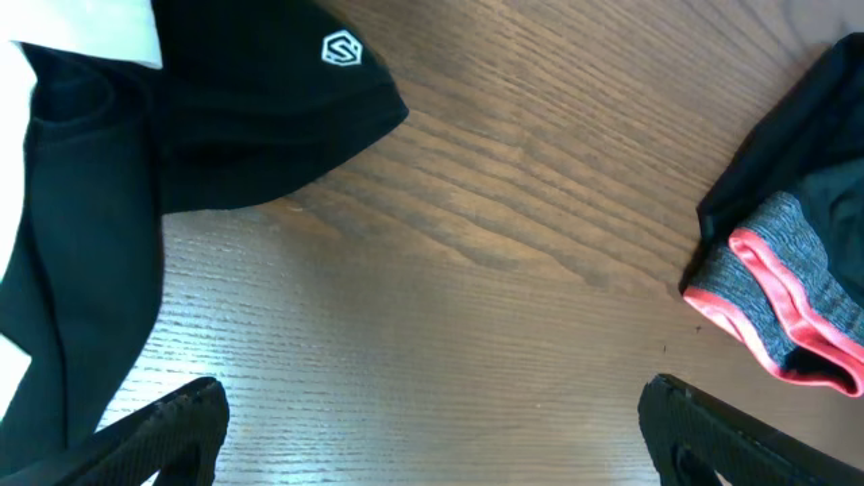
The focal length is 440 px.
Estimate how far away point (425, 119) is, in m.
0.23
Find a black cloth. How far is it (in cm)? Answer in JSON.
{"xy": [208, 134], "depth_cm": 16.9}
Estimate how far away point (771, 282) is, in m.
0.30
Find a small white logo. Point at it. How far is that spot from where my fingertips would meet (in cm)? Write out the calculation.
Where the fingertips would meet: at (431, 398), depth: about 9.5 cm
Small white logo: at (343, 47), depth: about 19.3 cm
Forward = object depth - fingertip depth = 19.3 - 9.5 = 9.8 cm
Right of the fingertips: about -4.0 cm
Down from the fingertips: about -12.0 cm
Straight-line distance = sqrt(forward^2 + right^2 + down^2) = sqrt(9.8^2 + (-4.0)^2 + (-12.0)^2) = 16.0 cm
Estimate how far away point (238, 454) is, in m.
0.21
